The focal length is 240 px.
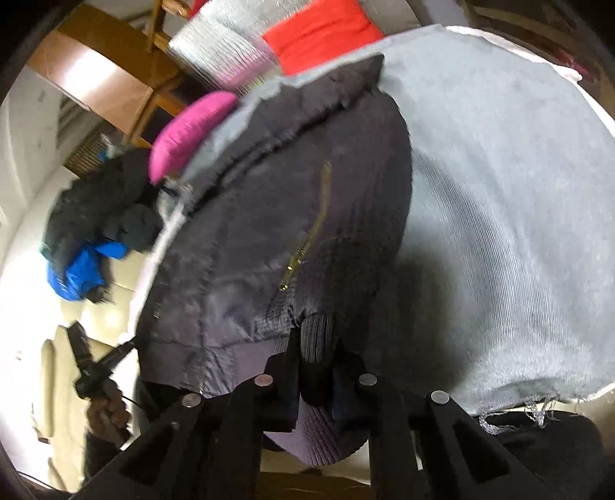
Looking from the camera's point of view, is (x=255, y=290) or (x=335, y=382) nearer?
(x=335, y=382)

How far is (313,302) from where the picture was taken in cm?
10.9

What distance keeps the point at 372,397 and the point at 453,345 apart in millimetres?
98

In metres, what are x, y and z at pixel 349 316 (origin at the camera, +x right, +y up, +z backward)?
(0.017, -0.020, -0.110)

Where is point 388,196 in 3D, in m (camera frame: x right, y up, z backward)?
(0.053, 0.054, -0.155)

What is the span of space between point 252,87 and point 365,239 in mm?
1172

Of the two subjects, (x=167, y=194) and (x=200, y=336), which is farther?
(x=167, y=194)

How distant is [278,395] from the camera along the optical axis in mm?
73

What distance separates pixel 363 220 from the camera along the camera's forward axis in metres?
0.143

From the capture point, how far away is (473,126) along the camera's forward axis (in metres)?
0.158

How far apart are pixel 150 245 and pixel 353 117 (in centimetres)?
79.3

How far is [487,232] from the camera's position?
13.9cm

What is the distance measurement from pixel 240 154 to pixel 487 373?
0.419m

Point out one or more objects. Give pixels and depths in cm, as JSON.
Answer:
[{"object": "jacket", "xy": [277, 215], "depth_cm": 23.8}]

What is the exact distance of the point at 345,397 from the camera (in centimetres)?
7.1

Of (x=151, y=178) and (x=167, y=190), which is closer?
(x=151, y=178)

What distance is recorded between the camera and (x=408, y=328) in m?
0.154

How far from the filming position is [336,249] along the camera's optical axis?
0.127m
